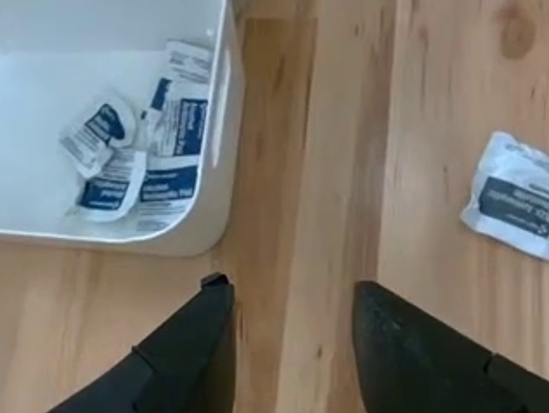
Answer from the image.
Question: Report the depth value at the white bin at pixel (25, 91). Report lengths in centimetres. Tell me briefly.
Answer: Somewhere near 34.5 centimetres.

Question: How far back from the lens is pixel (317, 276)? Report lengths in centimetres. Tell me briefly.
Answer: Its depth is about 29.1 centimetres.

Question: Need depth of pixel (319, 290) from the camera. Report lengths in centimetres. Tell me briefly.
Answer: Looks like 28.9 centimetres.

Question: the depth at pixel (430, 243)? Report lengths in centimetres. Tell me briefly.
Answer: I'd say 28.7 centimetres.

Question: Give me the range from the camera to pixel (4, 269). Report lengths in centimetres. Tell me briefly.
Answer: It's 31.9 centimetres away.

